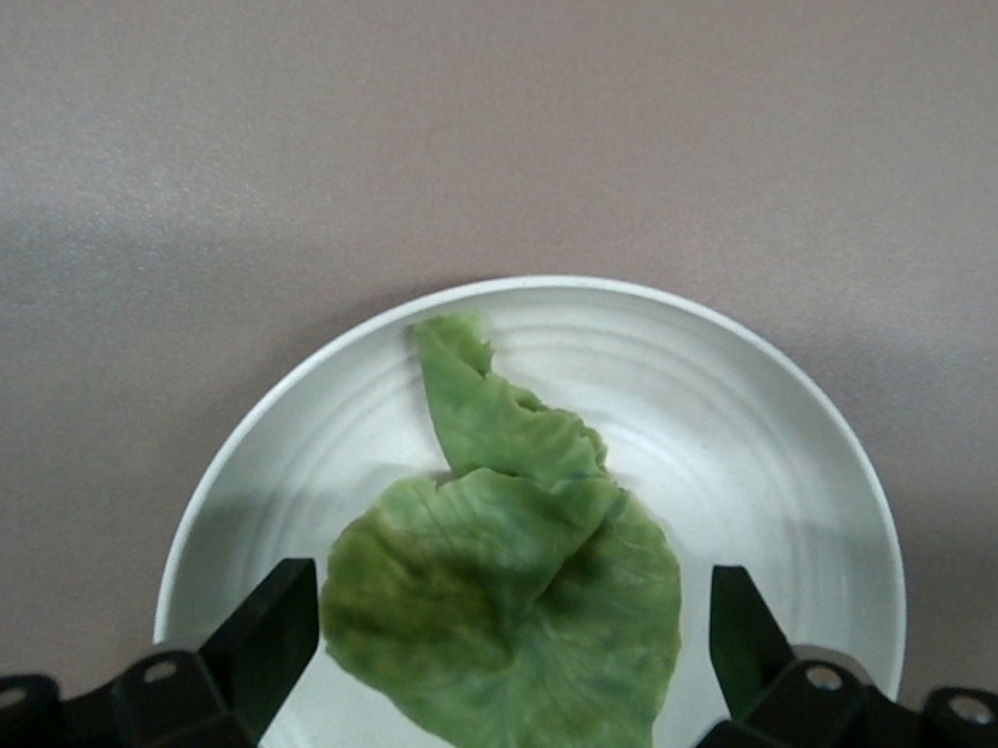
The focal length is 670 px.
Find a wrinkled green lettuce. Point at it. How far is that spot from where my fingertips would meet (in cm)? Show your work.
Where the fingertips would meet: pixel (515, 596), depth ≈ 16.4 cm
Wrinkled green lettuce: pixel (504, 598), depth ≈ 17.0 cm
Ahead = object depth - fingertip depth = 17.0 - 16.4 = 0.6 cm
Right of the fingertips ≈ -0.3 cm
Down from the fingertips ≈ 0.3 cm
Distance = sqrt(ahead^2 + right^2 + down^2) = sqrt(0.6^2 + (-0.3)^2 + 0.3^2) = 0.7 cm
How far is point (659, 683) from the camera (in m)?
0.191
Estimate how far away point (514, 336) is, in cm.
17.7
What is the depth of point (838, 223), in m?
0.202
